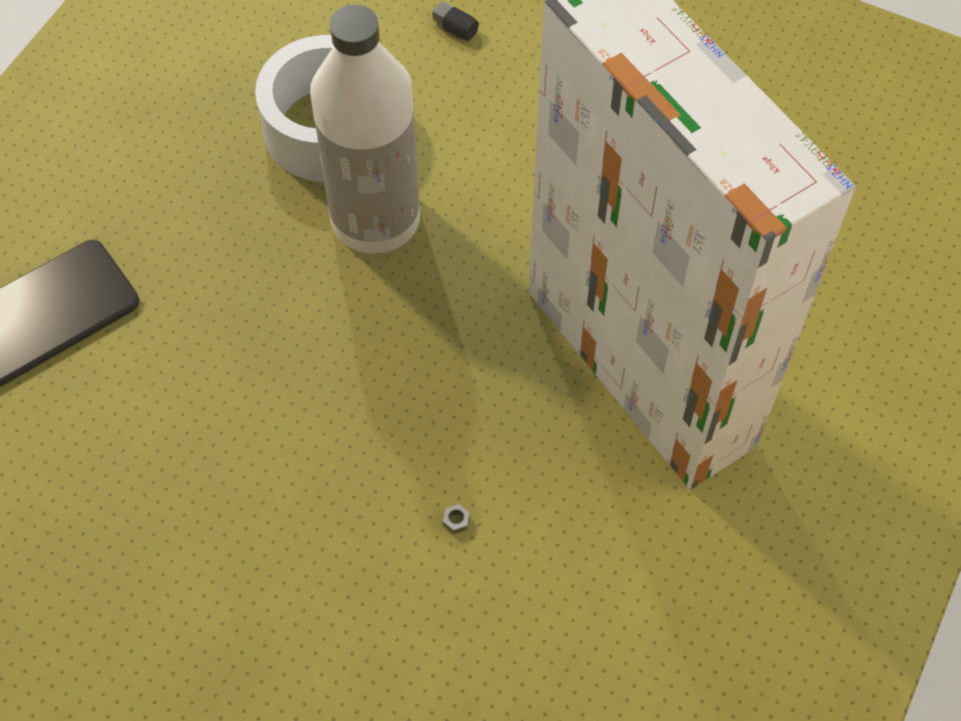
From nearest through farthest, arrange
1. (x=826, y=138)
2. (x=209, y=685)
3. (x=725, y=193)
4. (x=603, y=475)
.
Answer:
(x=725, y=193) < (x=209, y=685) < (x=603, y=475) < (x=826, y=138)

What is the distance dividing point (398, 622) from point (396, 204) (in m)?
0.289

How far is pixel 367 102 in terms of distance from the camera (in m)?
0.930

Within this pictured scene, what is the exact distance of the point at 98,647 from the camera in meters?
0.924

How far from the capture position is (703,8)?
1180mm

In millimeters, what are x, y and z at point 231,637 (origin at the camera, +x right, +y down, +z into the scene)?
(-157, 174, 927)

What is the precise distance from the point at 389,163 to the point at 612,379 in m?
0.208

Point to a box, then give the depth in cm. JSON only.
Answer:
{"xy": [674, 224], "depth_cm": 79.2}

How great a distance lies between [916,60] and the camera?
1154 mm

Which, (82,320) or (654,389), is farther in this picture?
(82,320)

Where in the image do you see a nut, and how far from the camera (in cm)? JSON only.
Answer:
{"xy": [452, 512], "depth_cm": 96.3}

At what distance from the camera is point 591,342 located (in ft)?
3.256

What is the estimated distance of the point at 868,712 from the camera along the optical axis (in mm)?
904

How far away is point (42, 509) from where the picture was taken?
970 mm

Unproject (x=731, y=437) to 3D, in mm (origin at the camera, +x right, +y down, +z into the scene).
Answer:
(160, 49, 937)

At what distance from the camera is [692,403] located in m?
0.897

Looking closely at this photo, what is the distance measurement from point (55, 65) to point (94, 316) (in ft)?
0.794

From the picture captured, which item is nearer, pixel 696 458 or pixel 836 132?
pixel 696 458

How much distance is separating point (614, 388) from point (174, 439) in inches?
11.82
